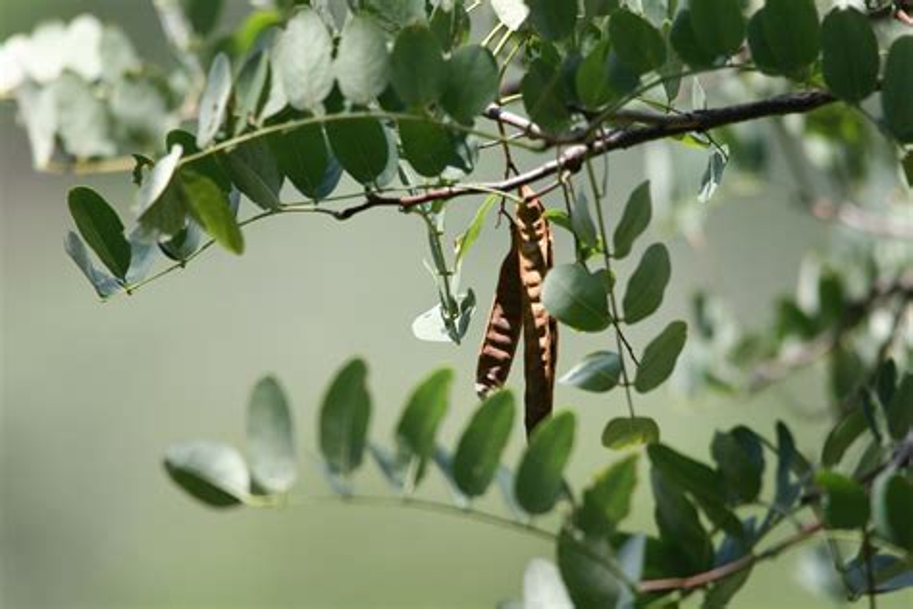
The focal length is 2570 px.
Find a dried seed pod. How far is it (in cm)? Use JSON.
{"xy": [501, 324], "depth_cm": 91.0}
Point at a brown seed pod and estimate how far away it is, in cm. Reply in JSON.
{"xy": [536, 309], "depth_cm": 90.2}
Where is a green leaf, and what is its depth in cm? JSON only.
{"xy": [345, 419], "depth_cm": 83.9}
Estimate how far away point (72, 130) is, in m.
1.022
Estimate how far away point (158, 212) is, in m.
0.833
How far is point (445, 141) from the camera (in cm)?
89.3
